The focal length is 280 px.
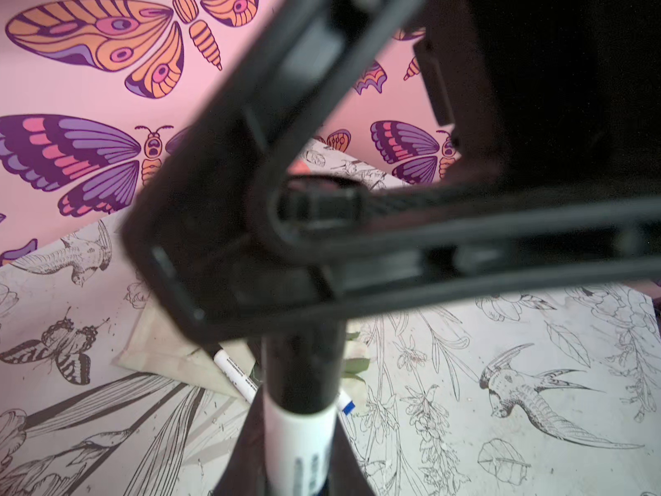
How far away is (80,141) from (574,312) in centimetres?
70.5

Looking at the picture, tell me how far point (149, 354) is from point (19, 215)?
24.9 cm

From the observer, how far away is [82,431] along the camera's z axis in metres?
0.22

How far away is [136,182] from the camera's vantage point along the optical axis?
40.6 centimetres

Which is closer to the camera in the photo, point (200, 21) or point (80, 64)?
point (80, 64)

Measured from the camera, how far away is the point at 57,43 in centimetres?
26.2

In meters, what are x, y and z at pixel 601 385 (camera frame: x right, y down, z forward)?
(0.306, 0.146, 0.373)

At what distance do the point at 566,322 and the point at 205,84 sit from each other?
0.63m

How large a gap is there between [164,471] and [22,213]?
13.29 inches

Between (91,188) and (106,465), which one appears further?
(91,188)

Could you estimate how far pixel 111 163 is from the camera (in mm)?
362

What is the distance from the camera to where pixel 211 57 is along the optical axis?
424 mm

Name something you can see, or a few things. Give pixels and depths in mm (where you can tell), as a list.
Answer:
- black cap (300, 373)
- white pen (298, 433): 55 mm

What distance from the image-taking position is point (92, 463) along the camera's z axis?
0.20 metres

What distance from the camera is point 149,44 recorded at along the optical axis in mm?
340

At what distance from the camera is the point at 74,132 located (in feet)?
1.01

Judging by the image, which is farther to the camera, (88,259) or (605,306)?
(605,306)

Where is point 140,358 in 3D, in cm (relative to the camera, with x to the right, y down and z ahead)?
(-19.3, 10.5, 25.9)
